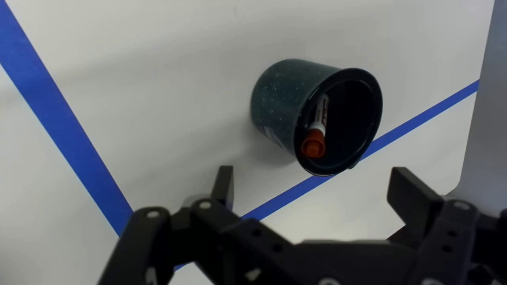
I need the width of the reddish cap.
1.7 cm
